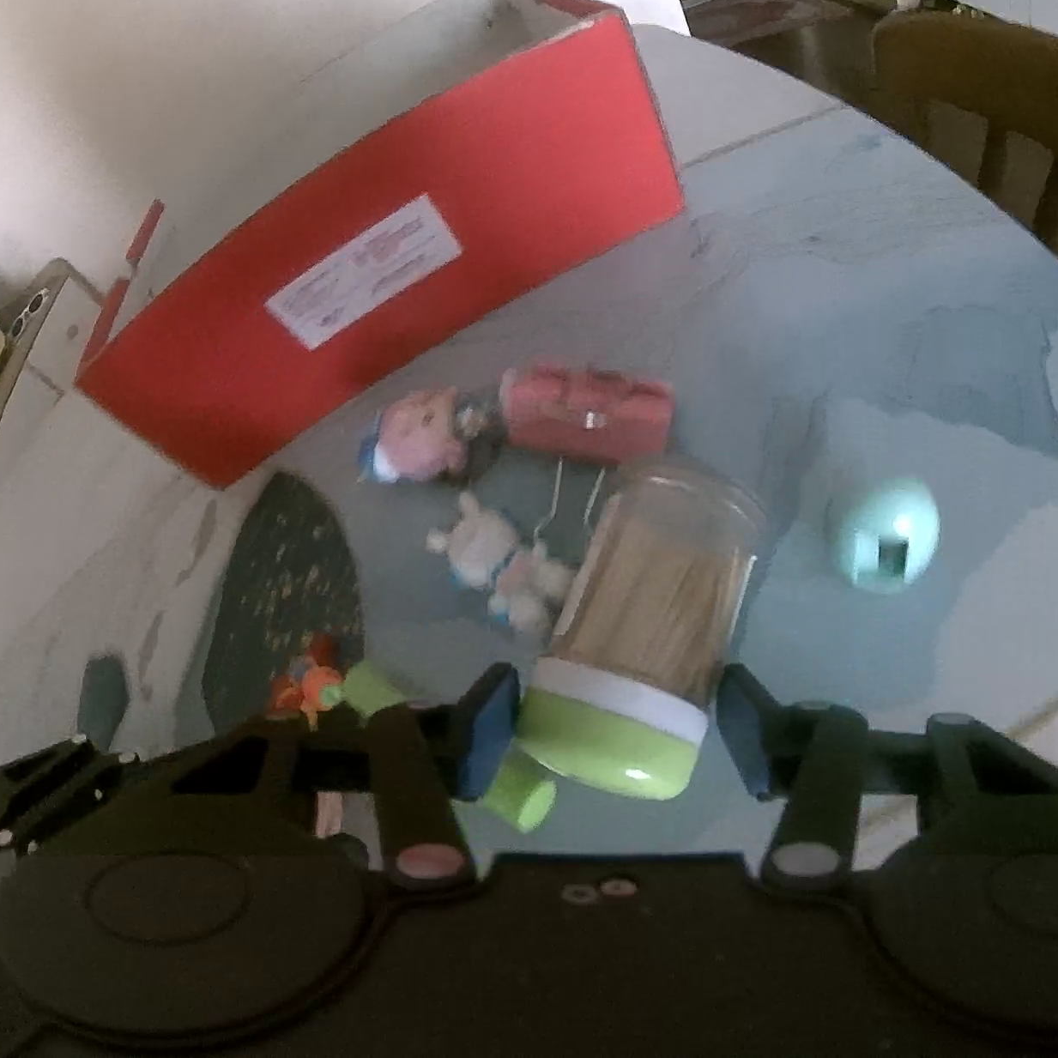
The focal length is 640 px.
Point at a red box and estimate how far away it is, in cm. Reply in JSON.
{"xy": [541, 161], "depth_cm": 22.6}
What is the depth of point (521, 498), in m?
0.229
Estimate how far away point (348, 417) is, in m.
0.286
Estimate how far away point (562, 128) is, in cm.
21.6
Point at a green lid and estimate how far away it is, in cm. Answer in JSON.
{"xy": [602, 750], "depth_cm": 11.6}
